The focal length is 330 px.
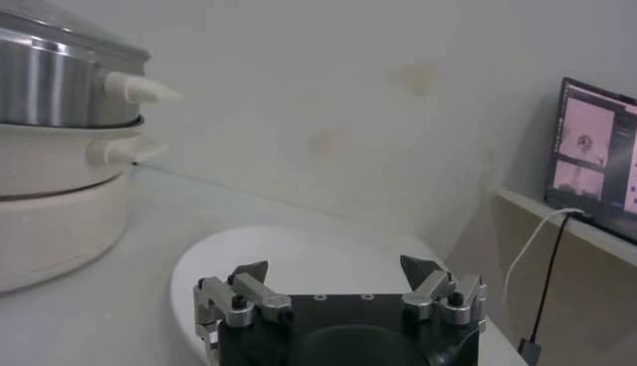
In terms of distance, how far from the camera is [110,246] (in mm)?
362

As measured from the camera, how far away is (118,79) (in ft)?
0.91

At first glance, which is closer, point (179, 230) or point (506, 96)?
point (179, 230)

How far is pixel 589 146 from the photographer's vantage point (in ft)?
2.10

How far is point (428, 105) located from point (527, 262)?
427mm

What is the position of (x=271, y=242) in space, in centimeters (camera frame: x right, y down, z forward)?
(-7.2, 7.8, 46.6)

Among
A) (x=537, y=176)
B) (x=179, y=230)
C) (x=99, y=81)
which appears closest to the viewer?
(x=99, y=81)

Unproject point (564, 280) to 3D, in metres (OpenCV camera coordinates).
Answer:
(0.547, 0.212, 0.737)

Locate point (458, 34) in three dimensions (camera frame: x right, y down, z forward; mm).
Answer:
(260, -292, 627)

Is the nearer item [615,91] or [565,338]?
[615,91]

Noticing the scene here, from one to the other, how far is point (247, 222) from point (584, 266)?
73.5 cm

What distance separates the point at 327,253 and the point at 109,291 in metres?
0.28

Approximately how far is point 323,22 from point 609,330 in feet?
3.09

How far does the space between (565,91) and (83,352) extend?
825mm

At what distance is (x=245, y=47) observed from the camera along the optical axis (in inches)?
24.18

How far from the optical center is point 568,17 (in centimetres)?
63.3

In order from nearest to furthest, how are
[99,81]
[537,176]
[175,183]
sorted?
[99,81]
[175,183]
[537,176]

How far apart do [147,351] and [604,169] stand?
0.81 m

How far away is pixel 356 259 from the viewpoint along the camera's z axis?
50.0 centimetres

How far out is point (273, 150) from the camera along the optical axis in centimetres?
66.3

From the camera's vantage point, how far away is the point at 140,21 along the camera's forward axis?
600mm

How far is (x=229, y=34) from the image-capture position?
23.98 inches

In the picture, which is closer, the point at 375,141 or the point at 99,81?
the point at 99,81
